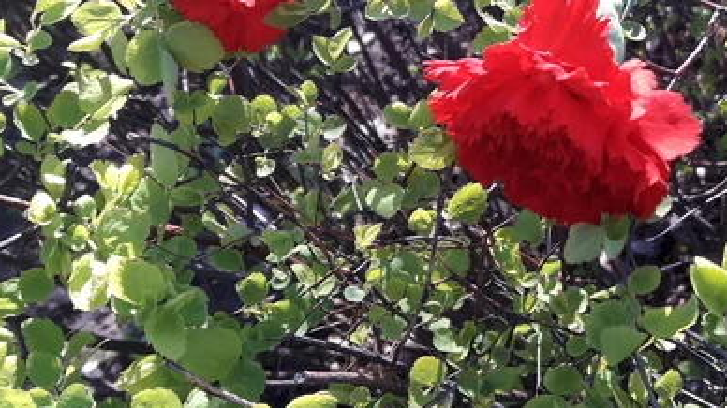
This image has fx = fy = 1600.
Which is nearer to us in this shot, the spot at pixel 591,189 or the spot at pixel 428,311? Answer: The spot at pixel 591,189, it seems.
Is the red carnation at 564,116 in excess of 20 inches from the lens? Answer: no
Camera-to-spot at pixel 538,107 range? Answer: That's 14.1 inches.
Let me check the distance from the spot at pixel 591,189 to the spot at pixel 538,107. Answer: The distance is about 1.1 inches.
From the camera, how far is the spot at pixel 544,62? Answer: Estimated at 14.0 inches.
